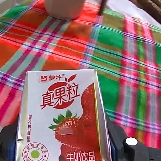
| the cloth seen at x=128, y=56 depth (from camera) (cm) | 21.7 |
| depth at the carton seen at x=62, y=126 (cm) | 8.2 |
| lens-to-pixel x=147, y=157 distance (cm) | 6.7 |
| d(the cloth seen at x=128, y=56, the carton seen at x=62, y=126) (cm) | 16.7 |
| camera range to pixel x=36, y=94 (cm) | 9.1 |
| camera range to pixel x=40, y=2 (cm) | 27.2 |
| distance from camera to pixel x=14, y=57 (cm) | 17.5 |
